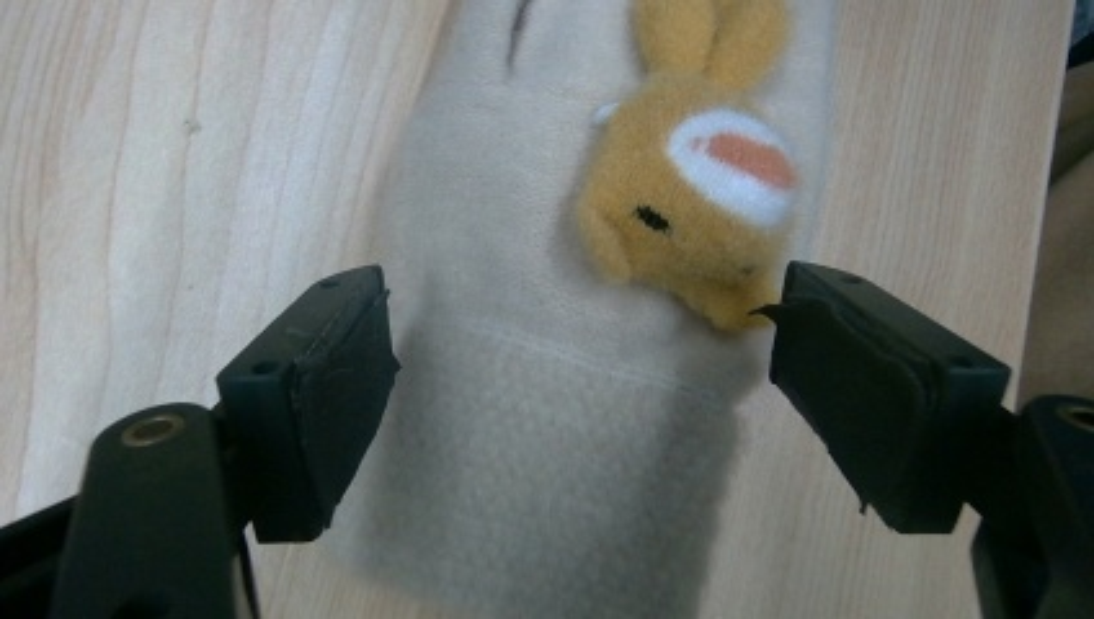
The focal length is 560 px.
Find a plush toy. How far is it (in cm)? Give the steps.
Position in the image: (692, 179)
Endpoints: (608, 132), (792, 174)
Span in the image = √((792 - 608)² + (174 - 132)²) = 189 px
Physical span ≈ 3.2 cm
Depth = focal length · physical span / span in the image = 560 · 3.2 / 189 = 9.5 cm
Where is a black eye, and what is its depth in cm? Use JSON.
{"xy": [648, 215], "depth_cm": 9.3}
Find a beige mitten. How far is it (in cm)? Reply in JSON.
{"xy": [530, 506], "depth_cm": 10.2}
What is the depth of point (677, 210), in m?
0.091
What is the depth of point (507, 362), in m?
0.107
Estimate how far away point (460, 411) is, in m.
0.107
